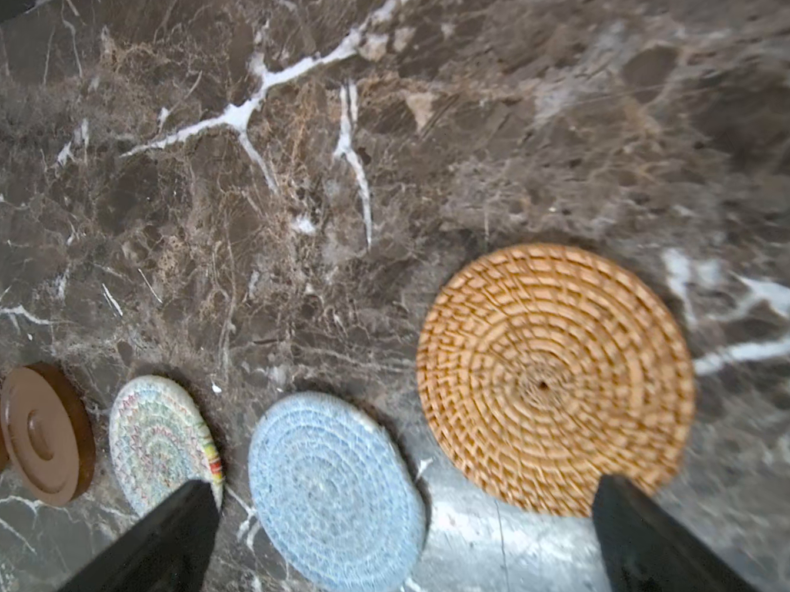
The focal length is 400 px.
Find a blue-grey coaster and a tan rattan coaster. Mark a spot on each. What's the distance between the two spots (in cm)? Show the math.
Blue-grey coaster: at (337, 501), depth ≈ 20.8 cm
Tan rattan coaster: at (556, 385), depth ≈ 16.1 cm
Gap across the image ≈ 11.9 cm
Depth gap = 20.8 - 16.1 = 4.7 cm
Straight-line distance = sqrt(gap across the image^2 + depth gap^2) = sqrt(11.9^2 + 4.7^2) = 12.8 cm
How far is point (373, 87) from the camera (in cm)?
17.9
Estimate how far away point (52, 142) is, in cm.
27.9
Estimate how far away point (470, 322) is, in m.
0.170
